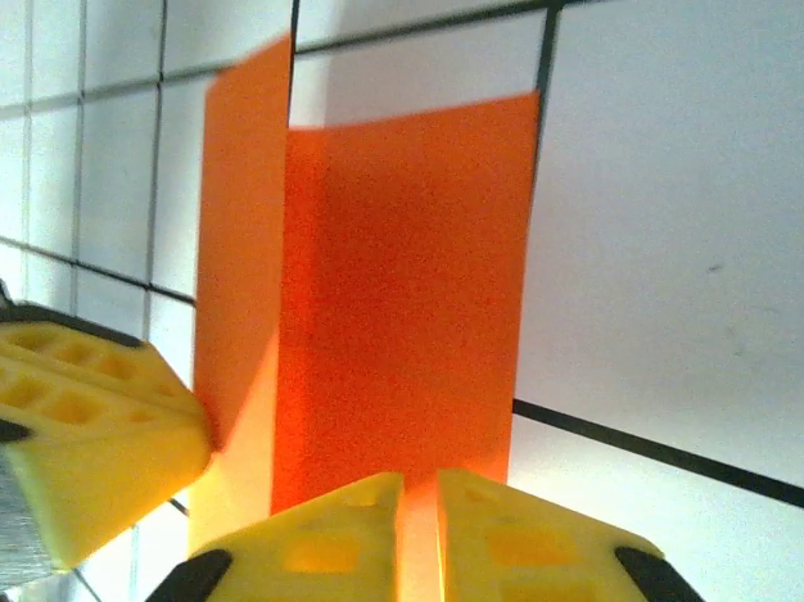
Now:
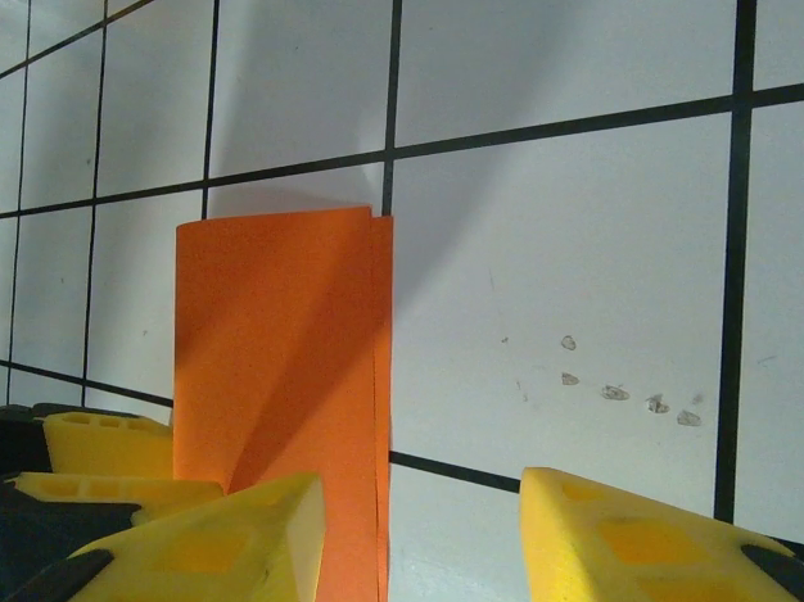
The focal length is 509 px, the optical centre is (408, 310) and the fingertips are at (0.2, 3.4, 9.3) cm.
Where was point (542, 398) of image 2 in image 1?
[767, 354]
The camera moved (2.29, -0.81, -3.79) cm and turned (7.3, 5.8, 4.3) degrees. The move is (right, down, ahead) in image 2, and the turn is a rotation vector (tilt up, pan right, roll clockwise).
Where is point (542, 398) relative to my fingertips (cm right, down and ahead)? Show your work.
Match in image 1: (767, 354)
Lens distortion: small
Without the rotation = (767, 354) rotated by (-7.3, -5.8, -4.3) degrees = (704, 391)
Parallax in x = 704 - 542 = 162 px
Pixels from centre = 704 - 408 = 296 px
Depth = (focal length × move right - pixels from centre × move ahead) / parallax = (509 × 2.29 - 296 × (-3.79)) / 162 = (1165.61 - (-1121.84)) / 162 = 2287.45 / 162 = 14.1 cm
Right of the camera = (x - centre x) × depth / focal length = (542 - 408) × 14.1 / 509 = 3.7 cm
Down from the camera = (y - centre y) × depth / focal length = (398 - 310) × 14.1 / 509 = 2.4 cm
From the fingertips = (right, down, depth) - fingertips = (3.7, 2.4, 14.1) - (0.2, 3.4, 9.3) = (3.5, -1.0, 4.8) cm
Would closing now pinch that exact spot? no
